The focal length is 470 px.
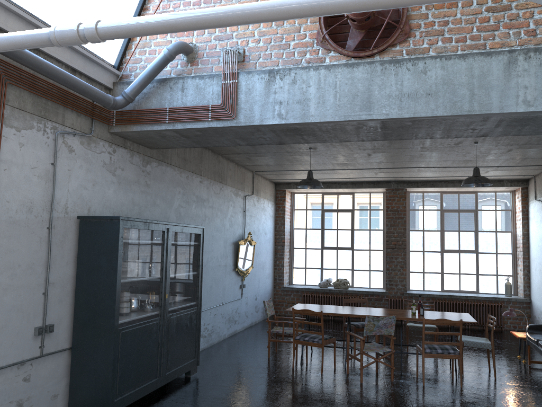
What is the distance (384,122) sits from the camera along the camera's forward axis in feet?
17.5

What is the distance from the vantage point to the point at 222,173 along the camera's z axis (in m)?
9.97

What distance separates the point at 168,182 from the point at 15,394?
3.86m

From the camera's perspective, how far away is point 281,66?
566cm

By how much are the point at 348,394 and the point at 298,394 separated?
2.22ft

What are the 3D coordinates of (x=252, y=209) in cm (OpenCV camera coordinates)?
(-48, 14, 1190)

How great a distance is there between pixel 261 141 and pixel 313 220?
8352 millimetres

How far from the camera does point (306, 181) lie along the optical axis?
879 cm

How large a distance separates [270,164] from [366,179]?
3290mm

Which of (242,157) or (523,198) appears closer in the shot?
(242,157)

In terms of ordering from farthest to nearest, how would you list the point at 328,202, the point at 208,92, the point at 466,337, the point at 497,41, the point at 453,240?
1. the point at 328,202
2. the point at 453,240
3. the point at 466,337
4. the point at 208,92
5. the point at 497,41

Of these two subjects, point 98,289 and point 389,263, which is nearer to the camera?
point 98,289

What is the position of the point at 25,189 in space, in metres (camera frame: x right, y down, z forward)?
(-2.50, -0.14, 4.77)

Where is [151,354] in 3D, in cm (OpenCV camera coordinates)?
(-154, 193, 601)

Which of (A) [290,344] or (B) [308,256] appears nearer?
(A) [290,344]

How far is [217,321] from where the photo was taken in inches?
381

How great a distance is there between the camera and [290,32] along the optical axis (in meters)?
5.67

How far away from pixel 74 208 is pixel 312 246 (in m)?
9.74

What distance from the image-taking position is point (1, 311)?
4.49 meters

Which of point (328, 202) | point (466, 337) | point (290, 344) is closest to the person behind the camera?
point (466, 337)

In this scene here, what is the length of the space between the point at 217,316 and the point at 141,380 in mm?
3946

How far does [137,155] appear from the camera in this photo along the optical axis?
6791 mm

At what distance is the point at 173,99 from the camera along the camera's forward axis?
5.89 meters
